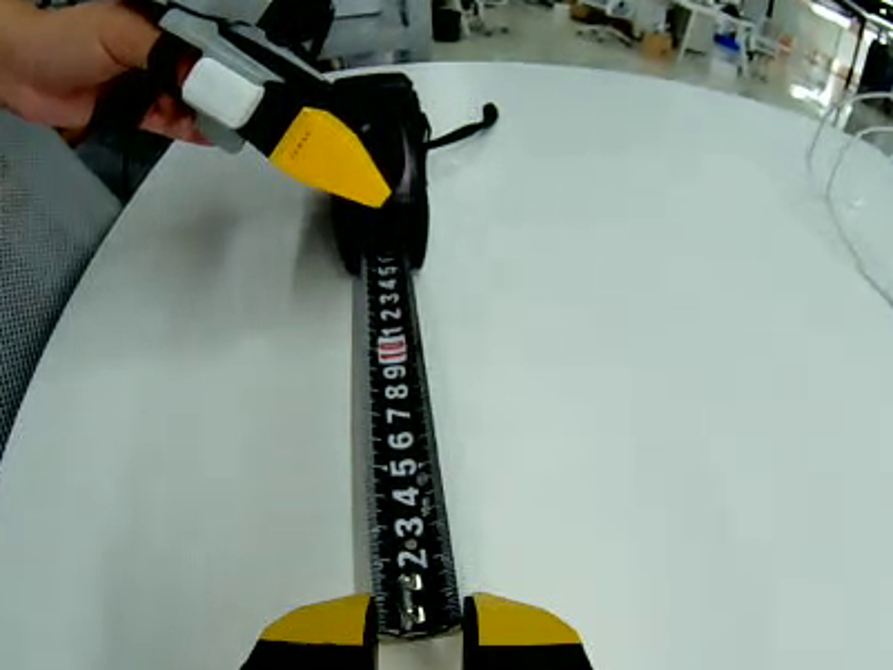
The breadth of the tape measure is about 22 millimeters.
